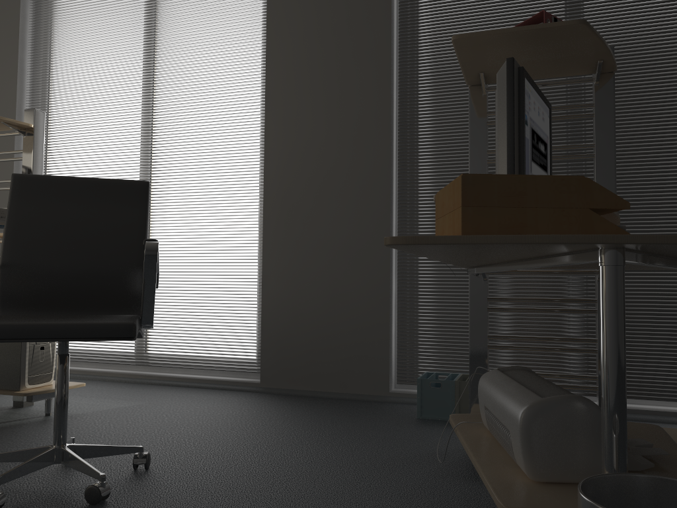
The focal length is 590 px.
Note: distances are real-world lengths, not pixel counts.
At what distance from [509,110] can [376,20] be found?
2002 millimetres

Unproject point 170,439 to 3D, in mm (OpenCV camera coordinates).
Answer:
(-696, 770, 2433)

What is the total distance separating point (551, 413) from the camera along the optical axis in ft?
3.58

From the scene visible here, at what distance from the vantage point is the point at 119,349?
395cm

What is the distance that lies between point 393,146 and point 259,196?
895 mm

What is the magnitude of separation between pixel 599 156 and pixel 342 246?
5.17 feet

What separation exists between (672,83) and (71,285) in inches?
117

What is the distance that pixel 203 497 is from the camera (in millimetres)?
1779

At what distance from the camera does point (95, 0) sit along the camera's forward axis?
166 inches

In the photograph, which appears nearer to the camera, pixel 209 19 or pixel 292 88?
pixel 292 88

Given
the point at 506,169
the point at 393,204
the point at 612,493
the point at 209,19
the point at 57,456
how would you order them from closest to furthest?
the point at 612,493 → the point at 506,169 → the point at 57,456 → the point at 393,204 → the point at 209,19

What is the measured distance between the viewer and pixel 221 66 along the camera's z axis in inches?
150

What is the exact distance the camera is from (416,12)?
3.43 metres

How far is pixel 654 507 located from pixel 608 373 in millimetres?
221

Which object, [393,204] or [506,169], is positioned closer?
[506,169]

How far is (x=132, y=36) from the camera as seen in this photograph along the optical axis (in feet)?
13.4

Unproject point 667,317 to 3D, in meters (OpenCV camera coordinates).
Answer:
(1.64, 0.32, 2.93)

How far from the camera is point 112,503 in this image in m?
1.72

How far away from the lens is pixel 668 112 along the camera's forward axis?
298cm

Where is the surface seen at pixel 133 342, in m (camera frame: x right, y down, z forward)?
(-1.42, 0.61, 4.06)

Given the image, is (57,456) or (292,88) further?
(292,88)

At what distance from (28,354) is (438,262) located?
7.01 ft

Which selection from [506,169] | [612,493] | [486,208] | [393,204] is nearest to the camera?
[612,493]
